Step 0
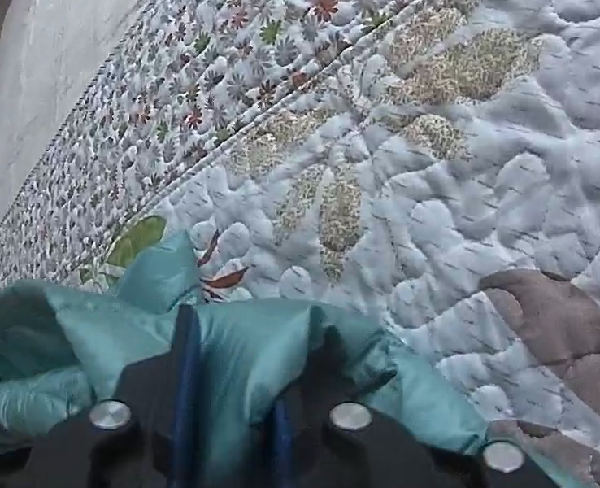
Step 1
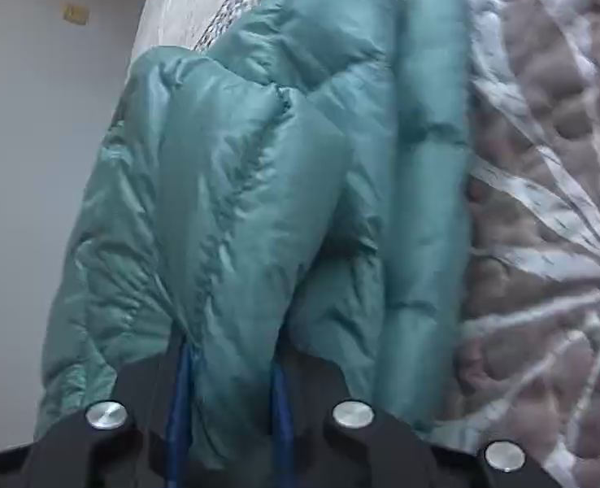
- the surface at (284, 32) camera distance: 6 inches
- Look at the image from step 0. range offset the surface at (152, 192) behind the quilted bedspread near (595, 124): 6 inches
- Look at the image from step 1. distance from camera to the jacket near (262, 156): 4 inches
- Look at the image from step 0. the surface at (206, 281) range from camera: 9 inches
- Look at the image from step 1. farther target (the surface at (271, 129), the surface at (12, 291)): the surface at (12, 291)
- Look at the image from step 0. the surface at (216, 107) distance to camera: 9 inches
